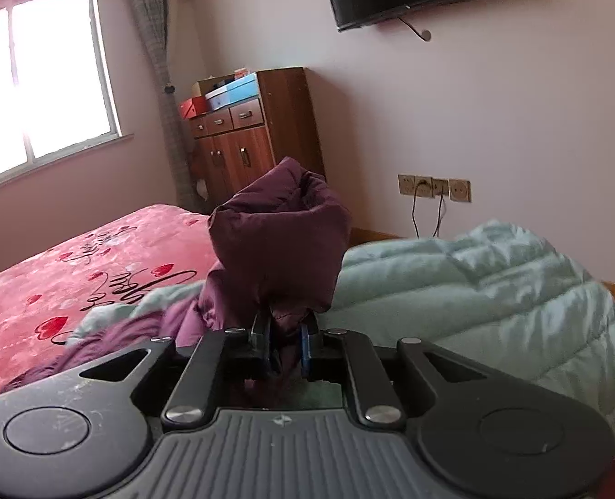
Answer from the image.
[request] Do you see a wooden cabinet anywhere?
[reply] Yes
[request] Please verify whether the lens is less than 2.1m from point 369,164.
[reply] Yes
